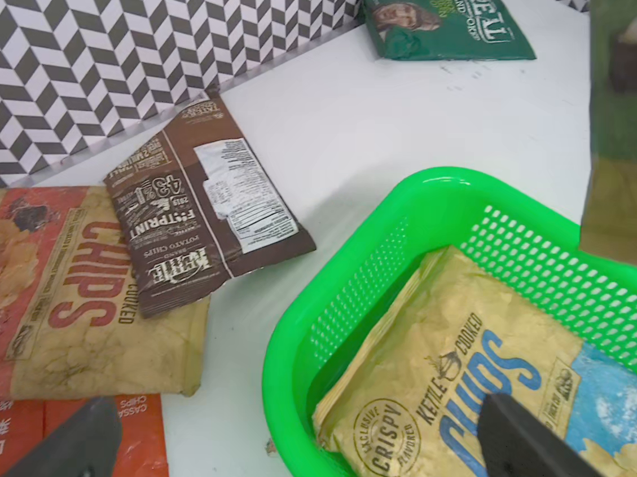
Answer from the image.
For my lab report, what is the width of the brown Kettle bag at (x=205, y=208)?
=> 15.5 centimeters
Which has more distance from the camera: the brown Kettle bag at (x=205, y=208) or the orange bag at (x=0, y=447)?
=> the brown Kettle bag
What is the depth value of the dark green REAL bag at (x=444, y=23)?
=> 59.3 centimeters
the depth at the tan-and-red CHIPS bag at (x=29, y=295)?
=> 32.7 centimeters
